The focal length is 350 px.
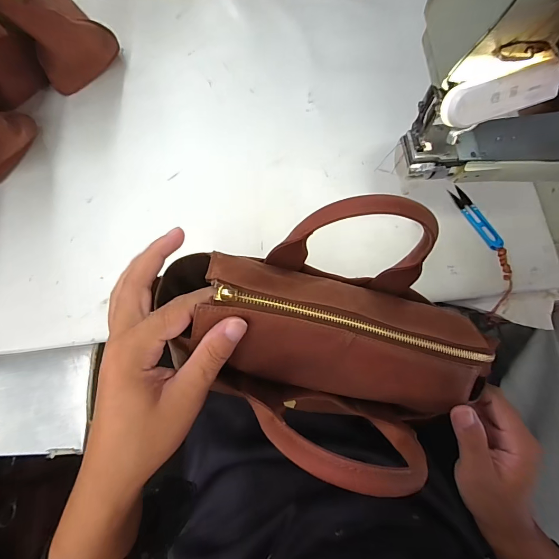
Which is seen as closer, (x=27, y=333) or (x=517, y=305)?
(x=27, y=333)

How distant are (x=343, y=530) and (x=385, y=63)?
637mm

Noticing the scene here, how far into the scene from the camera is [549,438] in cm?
70.3

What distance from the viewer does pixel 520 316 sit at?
0.462m

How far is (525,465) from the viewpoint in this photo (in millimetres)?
292

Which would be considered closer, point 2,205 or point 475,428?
point 475,428

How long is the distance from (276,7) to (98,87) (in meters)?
0.321

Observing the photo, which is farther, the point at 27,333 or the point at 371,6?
the point at 371,6

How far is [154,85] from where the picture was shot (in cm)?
52.4

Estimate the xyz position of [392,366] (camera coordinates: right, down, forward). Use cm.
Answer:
(9.0, 7.0, 27.5)

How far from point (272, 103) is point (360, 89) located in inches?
5.19

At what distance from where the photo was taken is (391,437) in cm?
26.0

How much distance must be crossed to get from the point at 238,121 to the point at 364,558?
1.872ft

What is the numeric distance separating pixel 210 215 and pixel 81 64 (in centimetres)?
29.1

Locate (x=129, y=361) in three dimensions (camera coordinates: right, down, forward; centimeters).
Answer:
(-9.2, 5.0, 21.1)

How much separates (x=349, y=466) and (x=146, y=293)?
17.1 cm

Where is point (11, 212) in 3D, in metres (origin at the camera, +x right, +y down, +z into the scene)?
(-0.357, -0.090, 0.459)

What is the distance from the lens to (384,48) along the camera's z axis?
521 millimetres

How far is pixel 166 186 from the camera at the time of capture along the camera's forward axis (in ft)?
1.549

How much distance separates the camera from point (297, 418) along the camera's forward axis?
1.904 ft

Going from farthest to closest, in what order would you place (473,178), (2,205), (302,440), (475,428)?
(2,205)
(473,178)
(475,428)
(302,440)

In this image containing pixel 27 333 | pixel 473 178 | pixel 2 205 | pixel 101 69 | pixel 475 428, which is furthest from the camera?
pixel 101 69

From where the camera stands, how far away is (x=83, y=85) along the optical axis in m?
0.518
